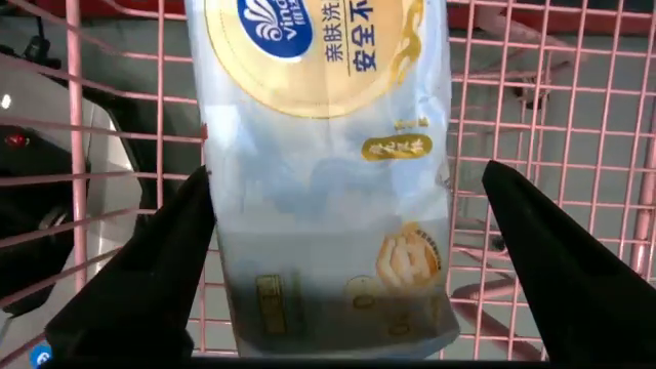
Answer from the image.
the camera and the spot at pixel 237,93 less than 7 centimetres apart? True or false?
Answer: false
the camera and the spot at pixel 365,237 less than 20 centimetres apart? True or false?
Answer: true
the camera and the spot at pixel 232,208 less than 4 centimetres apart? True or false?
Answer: false
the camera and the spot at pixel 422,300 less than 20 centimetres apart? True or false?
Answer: true
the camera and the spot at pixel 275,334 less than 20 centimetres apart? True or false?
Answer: true
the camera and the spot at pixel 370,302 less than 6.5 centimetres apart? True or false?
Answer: false
